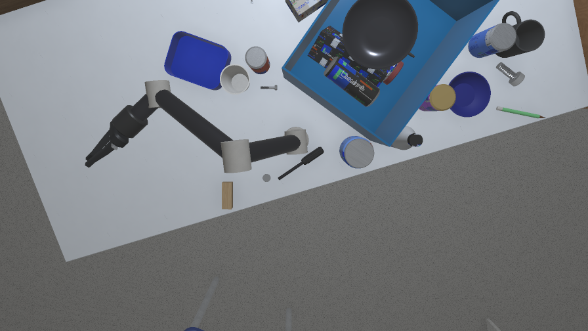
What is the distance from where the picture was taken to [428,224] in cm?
176.8

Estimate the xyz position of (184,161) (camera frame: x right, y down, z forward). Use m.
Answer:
(-0.312, -0.012, 1.078)

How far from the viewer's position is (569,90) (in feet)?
3.46

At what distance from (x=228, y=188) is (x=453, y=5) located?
2.513 ft

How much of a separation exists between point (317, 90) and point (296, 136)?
190 millimetres

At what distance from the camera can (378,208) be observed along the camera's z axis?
1.76 meters

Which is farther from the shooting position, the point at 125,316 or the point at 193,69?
the point at 125,316

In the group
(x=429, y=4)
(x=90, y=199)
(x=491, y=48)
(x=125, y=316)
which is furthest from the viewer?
(x=125, y=316)

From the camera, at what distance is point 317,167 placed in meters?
1.08

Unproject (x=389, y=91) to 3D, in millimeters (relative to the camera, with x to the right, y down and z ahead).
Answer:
(266, -206, 1051)

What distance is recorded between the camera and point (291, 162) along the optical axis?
107.9 cm

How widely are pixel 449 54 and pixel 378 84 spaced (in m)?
0.17

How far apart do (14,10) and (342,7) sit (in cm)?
89.0

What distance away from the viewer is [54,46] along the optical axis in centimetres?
103.5

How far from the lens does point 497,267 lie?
70.73 inches

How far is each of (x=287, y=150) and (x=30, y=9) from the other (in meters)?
0.81

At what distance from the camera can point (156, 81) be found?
84.8 cm

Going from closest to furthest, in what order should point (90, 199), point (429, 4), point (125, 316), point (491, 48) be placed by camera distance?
point (491, 48), point (429, 4), point (90, 199), point (125, 316)

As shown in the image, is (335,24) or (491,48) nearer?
(491,48)

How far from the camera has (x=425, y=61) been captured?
3.415 ft

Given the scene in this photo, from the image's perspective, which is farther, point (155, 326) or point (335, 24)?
point (155, 326)

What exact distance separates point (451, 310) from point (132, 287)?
1537mm

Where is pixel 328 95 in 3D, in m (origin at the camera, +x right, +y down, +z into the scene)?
(0.096, -0.195, 1.052)
